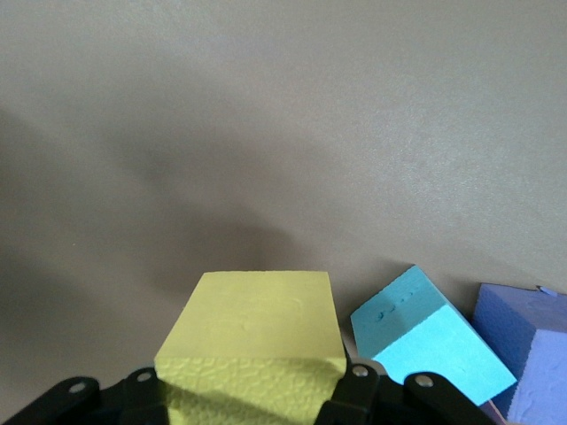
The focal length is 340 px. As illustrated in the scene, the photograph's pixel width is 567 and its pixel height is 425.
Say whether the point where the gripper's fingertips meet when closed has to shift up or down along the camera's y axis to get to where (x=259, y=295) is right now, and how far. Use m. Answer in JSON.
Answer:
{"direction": "up", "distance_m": 0.026}

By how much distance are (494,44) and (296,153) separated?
0.439ft

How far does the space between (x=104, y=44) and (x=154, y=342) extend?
0.704ft

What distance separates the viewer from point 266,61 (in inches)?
8.48

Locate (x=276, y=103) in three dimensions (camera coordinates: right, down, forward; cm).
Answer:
(-0.6, -7.1, 21.9)

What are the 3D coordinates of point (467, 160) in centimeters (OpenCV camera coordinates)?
(11.5, -3.4, 21.5)

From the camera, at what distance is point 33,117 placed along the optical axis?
237mm

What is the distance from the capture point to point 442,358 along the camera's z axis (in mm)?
182

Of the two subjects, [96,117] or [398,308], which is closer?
[398,308]

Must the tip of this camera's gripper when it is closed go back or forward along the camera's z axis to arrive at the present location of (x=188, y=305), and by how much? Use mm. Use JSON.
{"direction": "back", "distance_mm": 27}

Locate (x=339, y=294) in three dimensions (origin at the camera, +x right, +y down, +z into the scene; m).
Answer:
(0.038, 0.057, 0.241)

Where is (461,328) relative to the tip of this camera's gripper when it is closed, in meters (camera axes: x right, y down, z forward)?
(0.103, 0.000, 0.014)

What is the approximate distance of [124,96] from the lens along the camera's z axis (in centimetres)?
22.8

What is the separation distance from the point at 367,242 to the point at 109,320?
20.3 centimetres

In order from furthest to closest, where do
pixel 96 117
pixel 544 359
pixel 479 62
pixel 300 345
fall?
1. pixel 96 117
2. pixel 479 62
3. pixel 544 359
4. pixel 300 345

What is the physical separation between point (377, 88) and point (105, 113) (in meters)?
0.181

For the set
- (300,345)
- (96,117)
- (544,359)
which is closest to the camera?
(300,345)

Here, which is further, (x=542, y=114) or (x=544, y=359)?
(x=542, y=114)

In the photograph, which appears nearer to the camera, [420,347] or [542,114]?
[420,347]

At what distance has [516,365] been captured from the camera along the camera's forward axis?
0.603 feet

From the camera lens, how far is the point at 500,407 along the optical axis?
191 millimetres

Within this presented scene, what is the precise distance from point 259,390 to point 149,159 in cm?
17.9

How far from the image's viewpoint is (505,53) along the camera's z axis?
0.661 feet

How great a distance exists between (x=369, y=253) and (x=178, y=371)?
0.511 ft

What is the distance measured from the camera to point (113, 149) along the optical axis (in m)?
0.236

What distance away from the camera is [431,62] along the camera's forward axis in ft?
0.676

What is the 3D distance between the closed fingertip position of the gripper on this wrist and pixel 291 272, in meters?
0.035
